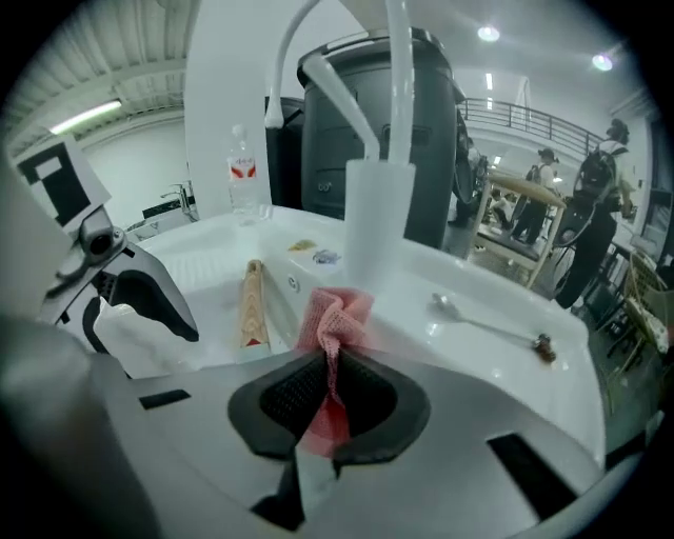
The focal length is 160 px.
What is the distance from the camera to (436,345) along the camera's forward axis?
103 mm

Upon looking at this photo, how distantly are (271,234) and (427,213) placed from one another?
0.42m

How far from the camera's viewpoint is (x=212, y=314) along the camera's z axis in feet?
0.77

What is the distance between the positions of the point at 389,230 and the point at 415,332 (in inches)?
3.35

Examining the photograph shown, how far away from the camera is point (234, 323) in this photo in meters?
0.25

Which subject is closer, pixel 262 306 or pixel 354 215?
pixel 354 215

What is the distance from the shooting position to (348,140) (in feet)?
1.36

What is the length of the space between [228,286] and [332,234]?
0.20 meters

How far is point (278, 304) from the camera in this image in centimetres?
27.1

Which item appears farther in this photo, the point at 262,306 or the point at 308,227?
the point at 308,227

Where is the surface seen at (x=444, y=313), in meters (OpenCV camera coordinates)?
(0.100, 0.042, 0.126)

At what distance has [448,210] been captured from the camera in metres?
0.42

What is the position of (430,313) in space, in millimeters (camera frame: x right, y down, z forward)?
(85, 41, 128)

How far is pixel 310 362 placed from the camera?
80 millimetres

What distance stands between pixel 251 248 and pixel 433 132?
1.790 ft

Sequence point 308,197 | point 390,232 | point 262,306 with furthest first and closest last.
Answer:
point 308,197, point 262,306, point 390,232

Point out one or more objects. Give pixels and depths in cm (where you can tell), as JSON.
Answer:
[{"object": "faucet", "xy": [379, 159]}, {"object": "scrubber", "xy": [335, 317], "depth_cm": 10.4}]

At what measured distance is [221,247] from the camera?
1.143ft
